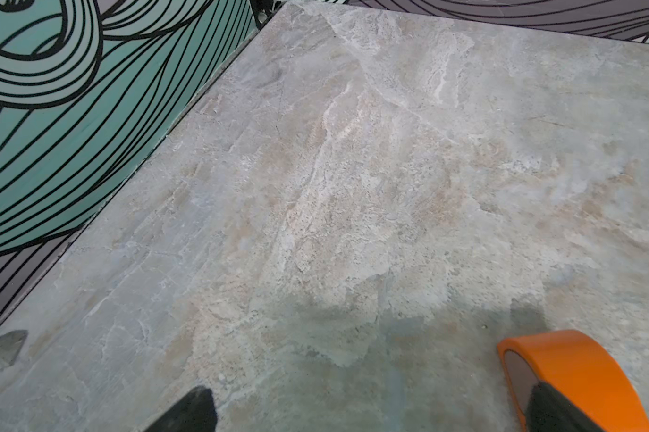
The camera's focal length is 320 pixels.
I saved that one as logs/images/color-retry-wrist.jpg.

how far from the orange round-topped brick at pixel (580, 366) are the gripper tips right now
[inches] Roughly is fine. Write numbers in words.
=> Four inches.
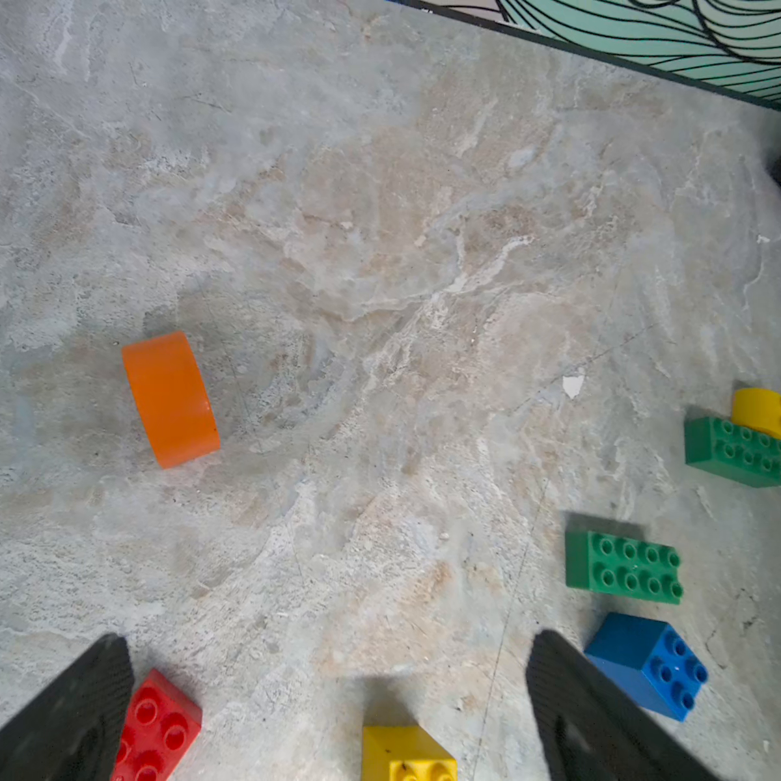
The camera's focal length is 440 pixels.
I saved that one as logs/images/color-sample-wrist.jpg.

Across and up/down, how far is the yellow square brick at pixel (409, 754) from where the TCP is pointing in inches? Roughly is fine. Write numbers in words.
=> Right one inch / down five inches.
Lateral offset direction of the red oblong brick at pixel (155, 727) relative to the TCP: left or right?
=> Left.
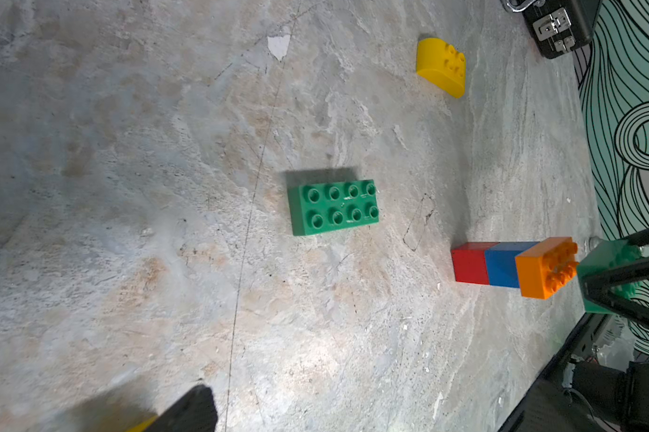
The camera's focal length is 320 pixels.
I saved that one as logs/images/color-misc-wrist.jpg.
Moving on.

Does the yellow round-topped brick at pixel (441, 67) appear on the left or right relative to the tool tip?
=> Right.
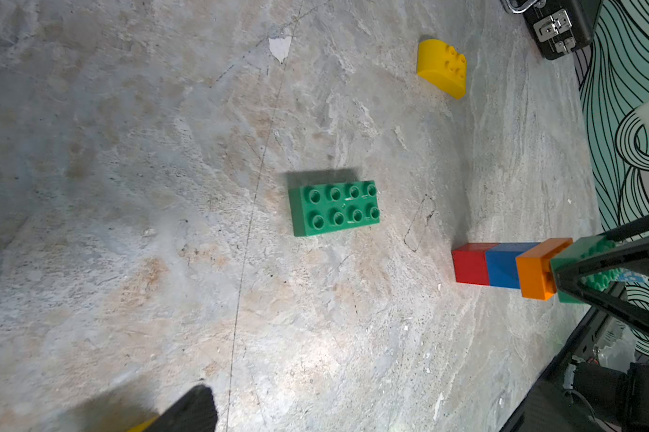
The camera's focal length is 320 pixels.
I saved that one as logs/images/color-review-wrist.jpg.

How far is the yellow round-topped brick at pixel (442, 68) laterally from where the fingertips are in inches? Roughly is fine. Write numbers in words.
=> Right three inches.
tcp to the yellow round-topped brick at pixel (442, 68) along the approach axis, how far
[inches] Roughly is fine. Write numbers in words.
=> Eleven inches.
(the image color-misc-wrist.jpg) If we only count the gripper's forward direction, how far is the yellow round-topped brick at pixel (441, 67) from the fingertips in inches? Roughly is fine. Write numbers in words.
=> Eleven inches.
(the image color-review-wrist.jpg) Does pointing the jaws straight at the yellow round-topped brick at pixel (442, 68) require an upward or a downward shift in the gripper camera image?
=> Up.
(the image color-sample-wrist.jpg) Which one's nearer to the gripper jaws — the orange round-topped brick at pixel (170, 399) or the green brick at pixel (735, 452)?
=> The orange round-topped brick.
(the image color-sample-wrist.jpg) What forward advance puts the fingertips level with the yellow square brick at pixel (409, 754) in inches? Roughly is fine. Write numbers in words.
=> Two inches.
